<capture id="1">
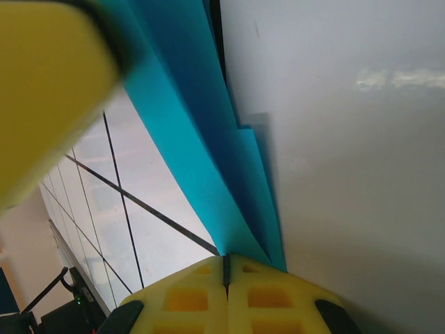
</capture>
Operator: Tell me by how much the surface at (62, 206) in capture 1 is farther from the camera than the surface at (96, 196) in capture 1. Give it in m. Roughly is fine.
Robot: 0.17 m.
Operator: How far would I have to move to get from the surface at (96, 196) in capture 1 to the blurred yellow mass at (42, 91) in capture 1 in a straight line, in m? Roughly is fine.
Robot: 0.20 m.
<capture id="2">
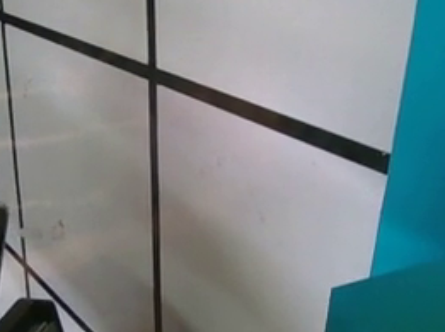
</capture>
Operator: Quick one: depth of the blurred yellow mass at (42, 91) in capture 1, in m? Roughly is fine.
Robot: 0.04 m.
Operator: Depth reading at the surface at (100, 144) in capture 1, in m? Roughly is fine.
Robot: 0.17 m.
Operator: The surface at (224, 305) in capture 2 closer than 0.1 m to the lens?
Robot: No.
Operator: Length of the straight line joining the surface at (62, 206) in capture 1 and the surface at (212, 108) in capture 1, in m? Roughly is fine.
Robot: 0.40 m.
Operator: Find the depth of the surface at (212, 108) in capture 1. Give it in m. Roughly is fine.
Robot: 0.07 m.
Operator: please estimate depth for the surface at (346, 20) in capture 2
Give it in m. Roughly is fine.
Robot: 0.11 m.
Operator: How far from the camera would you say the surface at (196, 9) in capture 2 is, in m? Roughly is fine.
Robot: 0.14 m.
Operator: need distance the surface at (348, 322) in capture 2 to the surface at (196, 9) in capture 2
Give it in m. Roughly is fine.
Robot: 0.08 m.
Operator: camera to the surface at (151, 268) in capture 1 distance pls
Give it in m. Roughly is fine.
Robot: 0.16 m.
